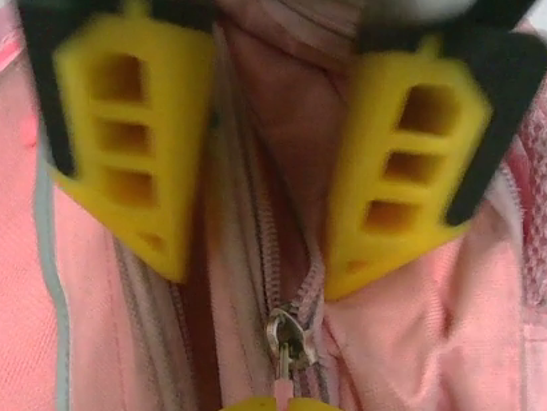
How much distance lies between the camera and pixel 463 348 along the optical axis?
10.7cm

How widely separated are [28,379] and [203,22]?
0.129m

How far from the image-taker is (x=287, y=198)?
130 mm

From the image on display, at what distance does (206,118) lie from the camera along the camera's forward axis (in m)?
0.124

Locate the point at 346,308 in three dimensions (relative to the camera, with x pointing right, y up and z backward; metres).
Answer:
(0.016, -0.023, -0.119)

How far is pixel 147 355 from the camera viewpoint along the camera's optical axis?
12.8cm

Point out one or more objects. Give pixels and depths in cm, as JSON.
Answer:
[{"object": "metal zip slider", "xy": [290, 342], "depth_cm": 10.8}]

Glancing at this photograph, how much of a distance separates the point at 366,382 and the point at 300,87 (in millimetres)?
73

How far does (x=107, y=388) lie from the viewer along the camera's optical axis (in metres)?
0.134

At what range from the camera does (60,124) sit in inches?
3.79

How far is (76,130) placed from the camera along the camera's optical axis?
96 millimetres

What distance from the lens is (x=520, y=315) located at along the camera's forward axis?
110 millimetres

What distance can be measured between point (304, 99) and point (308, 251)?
4.0cm

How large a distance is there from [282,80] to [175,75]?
0.053 meters

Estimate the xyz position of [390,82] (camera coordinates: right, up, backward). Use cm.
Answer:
(1.9, 2.0, -8.7)

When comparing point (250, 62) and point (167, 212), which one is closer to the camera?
point (167, 212)
